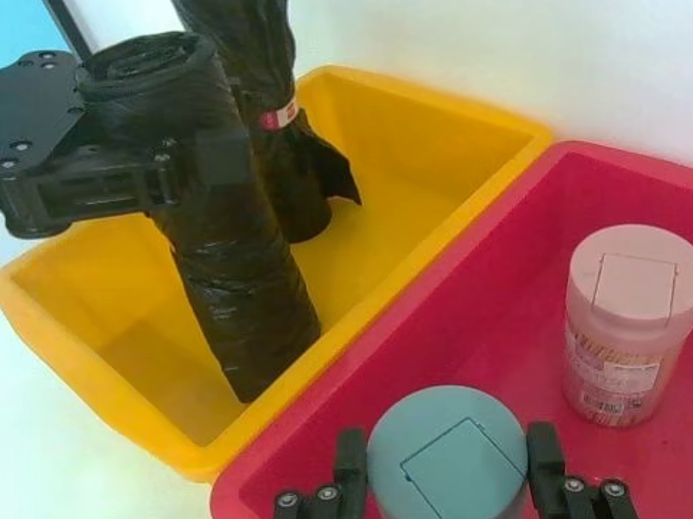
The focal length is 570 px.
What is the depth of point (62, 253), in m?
0.286
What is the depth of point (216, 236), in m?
0.230
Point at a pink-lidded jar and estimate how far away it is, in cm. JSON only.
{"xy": [639, 278], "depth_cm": 20.7}
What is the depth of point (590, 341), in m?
0.217
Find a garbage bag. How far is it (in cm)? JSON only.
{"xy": [236, 10], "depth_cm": 25.2}
